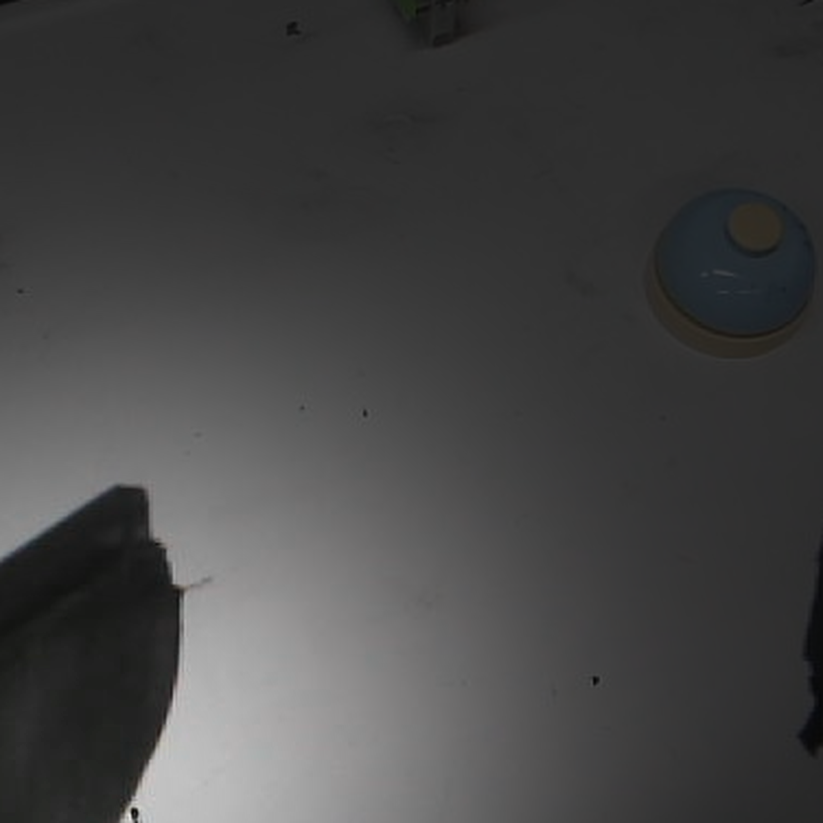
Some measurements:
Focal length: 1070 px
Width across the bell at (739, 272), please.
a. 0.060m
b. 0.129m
a

